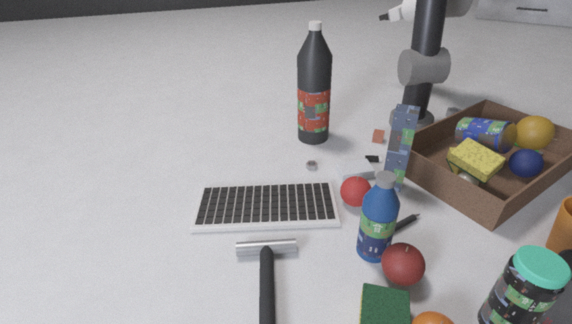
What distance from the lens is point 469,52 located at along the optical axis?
1.478 meters

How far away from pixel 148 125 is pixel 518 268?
0.981 meters

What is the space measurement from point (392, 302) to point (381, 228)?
11.1 centimetres

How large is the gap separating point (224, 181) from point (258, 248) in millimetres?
242

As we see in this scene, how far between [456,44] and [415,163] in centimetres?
115.5

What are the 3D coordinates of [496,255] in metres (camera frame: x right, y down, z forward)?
(0.379, 0.169, 0.583)

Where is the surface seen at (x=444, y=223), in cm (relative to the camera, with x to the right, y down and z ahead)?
(31.7, 12.4, 64.8)

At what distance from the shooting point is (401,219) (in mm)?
662

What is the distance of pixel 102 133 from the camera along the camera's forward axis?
3.223ft

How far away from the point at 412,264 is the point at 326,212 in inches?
8.01

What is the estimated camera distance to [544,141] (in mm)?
712

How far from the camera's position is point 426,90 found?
86.6cm

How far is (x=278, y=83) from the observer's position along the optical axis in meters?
1.256

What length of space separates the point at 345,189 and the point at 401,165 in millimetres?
134

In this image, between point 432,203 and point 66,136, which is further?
point 66,136

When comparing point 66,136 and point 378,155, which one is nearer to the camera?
point 378,155

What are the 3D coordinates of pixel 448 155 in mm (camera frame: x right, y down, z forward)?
(403, -16, 801)

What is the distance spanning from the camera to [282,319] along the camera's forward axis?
500 mm

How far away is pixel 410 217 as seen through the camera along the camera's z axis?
2.122ft

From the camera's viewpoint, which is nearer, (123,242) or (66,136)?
(123,242)

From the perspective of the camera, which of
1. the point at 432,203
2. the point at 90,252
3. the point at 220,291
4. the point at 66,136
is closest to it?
the point at 220,291

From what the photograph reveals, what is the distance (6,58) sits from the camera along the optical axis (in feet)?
5.345

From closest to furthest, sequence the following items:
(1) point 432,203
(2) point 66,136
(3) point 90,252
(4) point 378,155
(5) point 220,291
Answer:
(5) point 220,291 → (3) point 90,252 → (1) point 432,203 → (4) point 378,155 → (2) point 66,136
